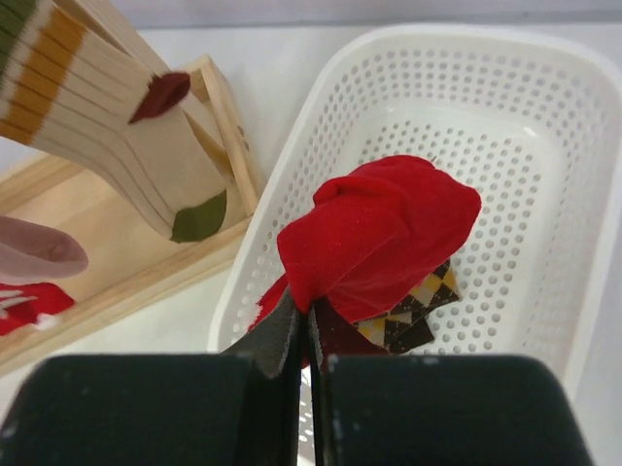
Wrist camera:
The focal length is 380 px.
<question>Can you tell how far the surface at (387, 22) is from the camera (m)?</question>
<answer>0.45 metres.</answer>
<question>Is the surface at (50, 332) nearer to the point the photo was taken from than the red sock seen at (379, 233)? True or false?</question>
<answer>False.</answer>
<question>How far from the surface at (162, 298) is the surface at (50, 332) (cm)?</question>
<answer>11 centimetres.</answer>
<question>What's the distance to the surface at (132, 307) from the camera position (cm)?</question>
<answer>40 centimetres.</answer>
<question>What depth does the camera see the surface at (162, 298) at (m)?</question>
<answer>0.41 metres.</answer>
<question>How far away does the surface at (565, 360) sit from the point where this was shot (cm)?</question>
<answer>22 centimetres.</answer>
